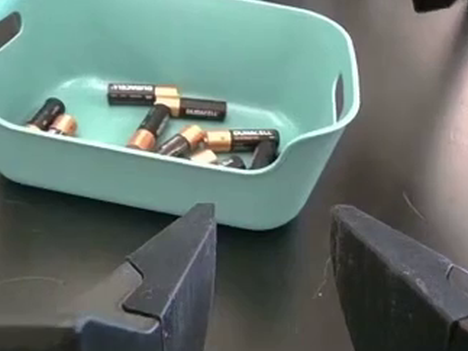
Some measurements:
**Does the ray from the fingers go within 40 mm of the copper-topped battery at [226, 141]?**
no

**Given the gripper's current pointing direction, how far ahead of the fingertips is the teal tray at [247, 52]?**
9.3 in ahead.

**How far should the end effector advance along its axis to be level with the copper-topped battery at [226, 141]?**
That'd be 8.1 in.

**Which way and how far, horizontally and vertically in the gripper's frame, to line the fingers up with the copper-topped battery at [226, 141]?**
The gripper should go 0.6 in left and 2.0 in down.

